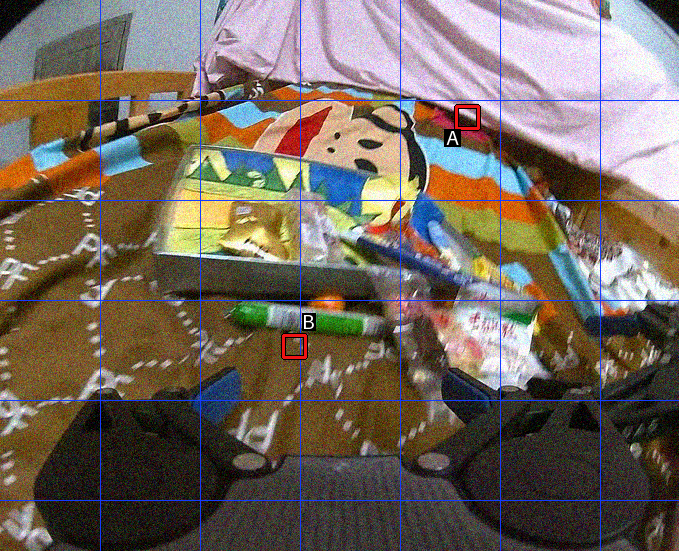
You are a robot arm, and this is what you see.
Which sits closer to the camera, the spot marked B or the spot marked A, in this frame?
the spot marked B
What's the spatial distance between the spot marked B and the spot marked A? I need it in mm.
roughly 711 mm
